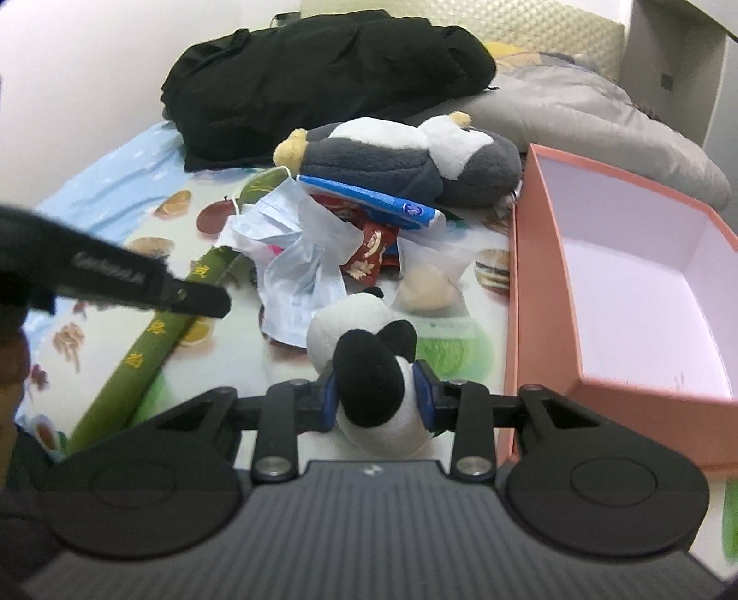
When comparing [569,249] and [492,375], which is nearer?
[492,375]

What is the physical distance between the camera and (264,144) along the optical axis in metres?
0.529

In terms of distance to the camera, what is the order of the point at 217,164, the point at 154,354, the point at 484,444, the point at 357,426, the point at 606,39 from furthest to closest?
the point at 606,39 > the point at 217,164 > the point at 154,354 > the point at 357,426 > the point at 484,444

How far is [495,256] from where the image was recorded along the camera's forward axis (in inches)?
15.28

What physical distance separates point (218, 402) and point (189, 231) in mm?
403

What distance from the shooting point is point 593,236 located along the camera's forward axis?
403mm

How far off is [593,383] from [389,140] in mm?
348

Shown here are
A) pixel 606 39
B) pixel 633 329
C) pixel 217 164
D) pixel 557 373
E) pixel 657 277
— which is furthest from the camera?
pixel 606 39

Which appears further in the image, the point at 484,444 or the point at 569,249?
the point at 569,249

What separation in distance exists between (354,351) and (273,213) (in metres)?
0.223

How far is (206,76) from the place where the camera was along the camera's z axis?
0.498 metres

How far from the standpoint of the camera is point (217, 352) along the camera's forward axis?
0.275 m

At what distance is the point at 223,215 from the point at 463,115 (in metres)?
0.356

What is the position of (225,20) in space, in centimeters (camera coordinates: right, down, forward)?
(-88.6, -157.2, 142.4)

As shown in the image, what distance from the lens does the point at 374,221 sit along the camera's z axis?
0.339 metres

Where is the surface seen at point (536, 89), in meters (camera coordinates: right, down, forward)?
(0.432, -0.525, 0.733)

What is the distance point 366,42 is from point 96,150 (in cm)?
121.3

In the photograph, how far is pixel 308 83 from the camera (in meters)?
0.507

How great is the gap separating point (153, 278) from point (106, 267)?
0.021 meters

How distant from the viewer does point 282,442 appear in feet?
0.214

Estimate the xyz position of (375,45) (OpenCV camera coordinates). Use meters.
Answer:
(0.000, -0.421, 0.494)

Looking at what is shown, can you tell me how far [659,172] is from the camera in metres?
0.547

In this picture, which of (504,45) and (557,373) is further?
(504,45)
